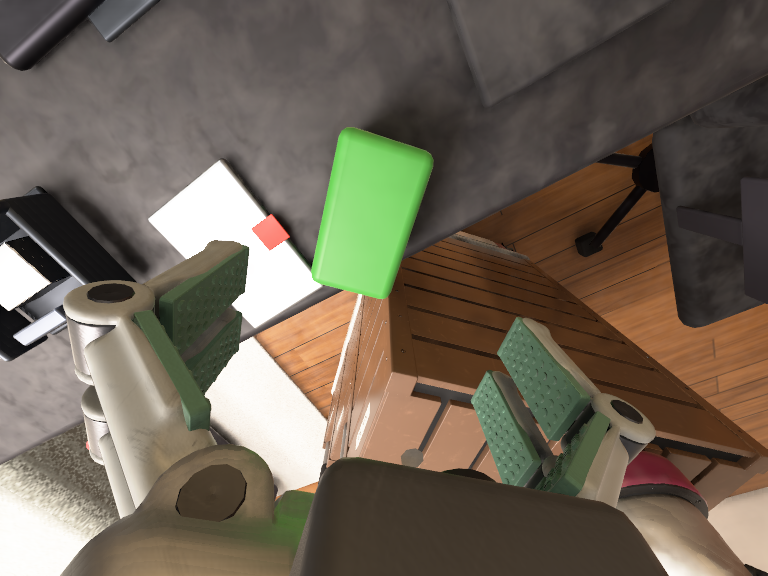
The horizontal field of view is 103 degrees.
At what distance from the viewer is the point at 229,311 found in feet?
0.41

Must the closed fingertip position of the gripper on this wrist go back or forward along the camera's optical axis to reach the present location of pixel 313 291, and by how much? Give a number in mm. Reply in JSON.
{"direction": "forward", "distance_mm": 255}

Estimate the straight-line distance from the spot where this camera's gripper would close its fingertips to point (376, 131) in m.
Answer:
0.26

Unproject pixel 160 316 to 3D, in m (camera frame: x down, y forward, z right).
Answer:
(0.007, 0.078, -0.057)

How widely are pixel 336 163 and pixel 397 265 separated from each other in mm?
101

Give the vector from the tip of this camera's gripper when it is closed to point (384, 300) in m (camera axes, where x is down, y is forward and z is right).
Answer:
(0.000, 0.356, 0.005)

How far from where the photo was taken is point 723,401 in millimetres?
1500

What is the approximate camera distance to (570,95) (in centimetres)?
31.0

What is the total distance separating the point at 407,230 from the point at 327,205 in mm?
72

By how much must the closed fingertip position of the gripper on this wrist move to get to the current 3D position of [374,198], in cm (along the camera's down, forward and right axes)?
(-9.4, 12.0, -0.4)

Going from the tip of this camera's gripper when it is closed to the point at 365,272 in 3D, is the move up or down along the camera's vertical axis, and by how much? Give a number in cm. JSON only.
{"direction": "up", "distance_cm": 3.4}

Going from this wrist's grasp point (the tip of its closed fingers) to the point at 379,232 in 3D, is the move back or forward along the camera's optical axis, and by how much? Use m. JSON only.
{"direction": "forward", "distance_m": 0.133}

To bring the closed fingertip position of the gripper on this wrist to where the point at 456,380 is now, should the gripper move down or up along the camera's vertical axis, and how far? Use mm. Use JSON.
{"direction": "down", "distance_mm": 80}

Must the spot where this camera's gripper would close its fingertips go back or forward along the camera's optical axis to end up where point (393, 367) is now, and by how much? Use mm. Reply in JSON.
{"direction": "forward", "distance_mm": 183}

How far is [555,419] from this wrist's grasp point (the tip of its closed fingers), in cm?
7.3

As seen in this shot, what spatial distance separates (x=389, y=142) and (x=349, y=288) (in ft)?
0.43

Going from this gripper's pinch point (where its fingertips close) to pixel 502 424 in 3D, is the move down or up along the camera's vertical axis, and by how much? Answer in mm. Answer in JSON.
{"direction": "down", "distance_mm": 35}

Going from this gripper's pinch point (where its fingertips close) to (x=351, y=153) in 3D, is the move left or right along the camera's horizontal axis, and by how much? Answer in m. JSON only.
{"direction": "left", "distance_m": 0.021}

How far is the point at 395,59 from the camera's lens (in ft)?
0.97

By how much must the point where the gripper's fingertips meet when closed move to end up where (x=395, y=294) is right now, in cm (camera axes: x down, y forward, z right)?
(-1.0, 34.0, 2.2)
